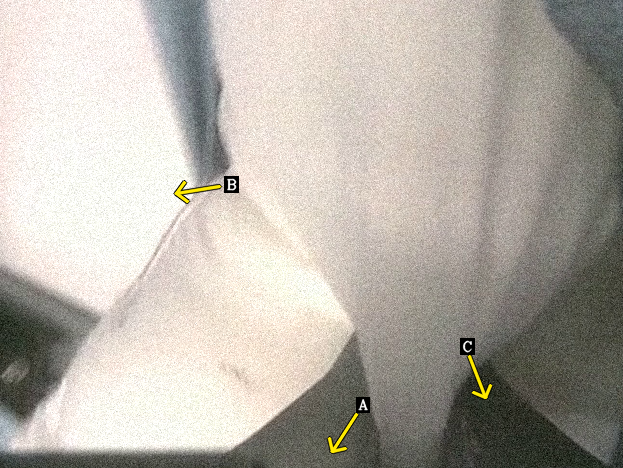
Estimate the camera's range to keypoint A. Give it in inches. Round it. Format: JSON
{"answer_in": 3}
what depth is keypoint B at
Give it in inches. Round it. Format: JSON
{"answer_in": 18}
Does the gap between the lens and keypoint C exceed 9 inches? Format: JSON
{"answer": false}
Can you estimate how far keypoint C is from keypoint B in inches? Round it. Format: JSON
{"answer_in": 15}
